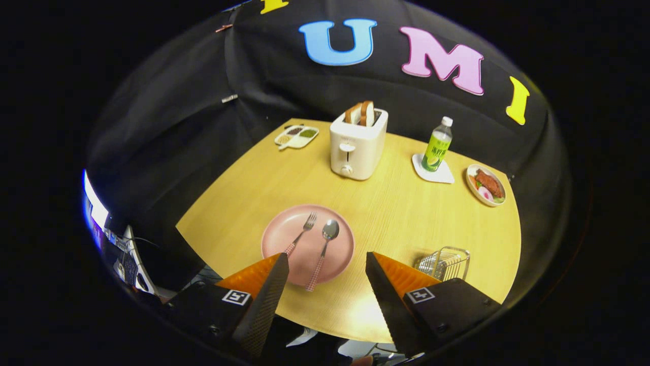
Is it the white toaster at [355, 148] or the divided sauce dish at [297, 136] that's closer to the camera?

Looks like the white toaster.

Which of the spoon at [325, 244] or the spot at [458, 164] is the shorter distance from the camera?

The spoon at [325, 244] is nearer.

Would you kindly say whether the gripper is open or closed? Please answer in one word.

Open

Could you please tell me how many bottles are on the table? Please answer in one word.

One

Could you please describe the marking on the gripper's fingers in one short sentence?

Each finger has a small black-and-white square marker on it.

